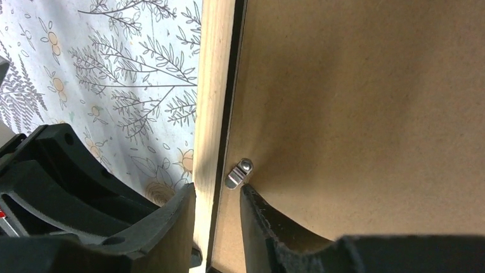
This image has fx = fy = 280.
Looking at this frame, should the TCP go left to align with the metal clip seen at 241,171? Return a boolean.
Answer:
False
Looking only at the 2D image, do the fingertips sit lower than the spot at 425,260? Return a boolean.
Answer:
False.
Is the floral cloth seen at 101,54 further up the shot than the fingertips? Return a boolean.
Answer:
True.
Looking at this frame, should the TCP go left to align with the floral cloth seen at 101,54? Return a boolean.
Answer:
True
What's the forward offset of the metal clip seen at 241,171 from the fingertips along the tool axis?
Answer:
About 0.8 centimetres along the axis.
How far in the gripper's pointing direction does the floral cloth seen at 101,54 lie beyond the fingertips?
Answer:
8.4 centimetres along the approach axis.
